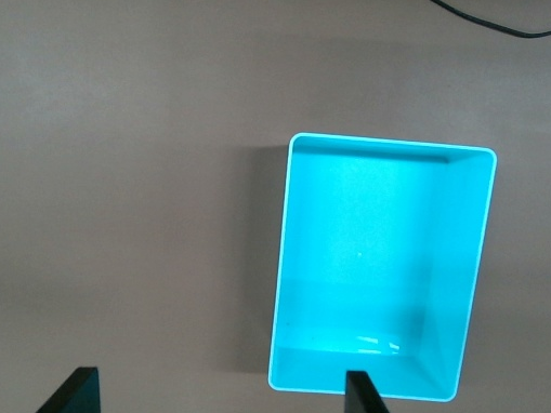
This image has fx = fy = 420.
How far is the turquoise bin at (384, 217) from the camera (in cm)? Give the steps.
True span ≈ 24.0 cm
Edge pixels: (280, 259), (475, 277)
Span in the image = sqrt((475 - 280)^2 + (277 - 259)^2) = 196 px
Distance = focal length * true span / span in the image = 420 * 24.0 / 196 = 51.4 cm
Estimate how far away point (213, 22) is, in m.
0.523
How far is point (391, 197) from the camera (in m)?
0.557
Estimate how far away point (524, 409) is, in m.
0.599
